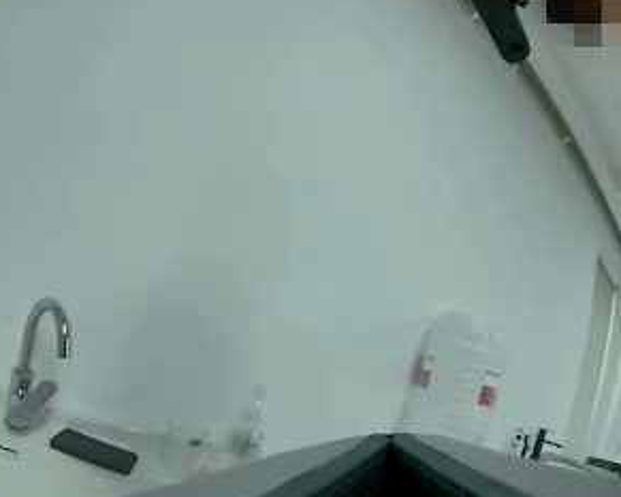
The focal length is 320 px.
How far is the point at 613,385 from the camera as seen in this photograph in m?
2.55

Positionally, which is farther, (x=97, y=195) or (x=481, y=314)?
(x=481, y=314)

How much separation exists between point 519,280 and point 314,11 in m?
1.43

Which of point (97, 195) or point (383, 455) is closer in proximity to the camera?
point (383, 455)

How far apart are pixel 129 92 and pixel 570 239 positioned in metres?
2.39

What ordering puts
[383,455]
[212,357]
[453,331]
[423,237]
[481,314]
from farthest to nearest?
1. [481,314]
2. [423,237]
3. [453,331]
4. [212,357]
5. [383,455]

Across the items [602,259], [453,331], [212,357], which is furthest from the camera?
[602,259]

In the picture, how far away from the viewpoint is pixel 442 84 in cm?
115.8

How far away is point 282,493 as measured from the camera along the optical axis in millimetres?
68

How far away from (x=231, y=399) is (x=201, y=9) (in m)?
0.97

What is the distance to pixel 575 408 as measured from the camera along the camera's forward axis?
6.413ft

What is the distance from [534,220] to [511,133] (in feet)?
1.60

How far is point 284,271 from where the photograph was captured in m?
0.81

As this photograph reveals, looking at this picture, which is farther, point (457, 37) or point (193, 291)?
point (457, 37)

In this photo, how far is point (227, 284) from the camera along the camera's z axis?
2.454ft

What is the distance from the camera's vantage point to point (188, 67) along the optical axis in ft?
2.42

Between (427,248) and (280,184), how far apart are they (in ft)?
1.81

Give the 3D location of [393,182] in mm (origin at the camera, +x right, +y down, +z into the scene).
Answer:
(259, -216, 1001)

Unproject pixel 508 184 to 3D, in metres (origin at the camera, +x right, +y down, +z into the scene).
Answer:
(0.930, -0.331, 1.345)

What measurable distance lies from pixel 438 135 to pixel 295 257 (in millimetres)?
741

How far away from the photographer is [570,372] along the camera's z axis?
5.554 ft

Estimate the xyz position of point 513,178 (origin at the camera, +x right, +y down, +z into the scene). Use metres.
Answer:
(0.974, -0.373, 1.370)

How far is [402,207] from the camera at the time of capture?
3.313 ft
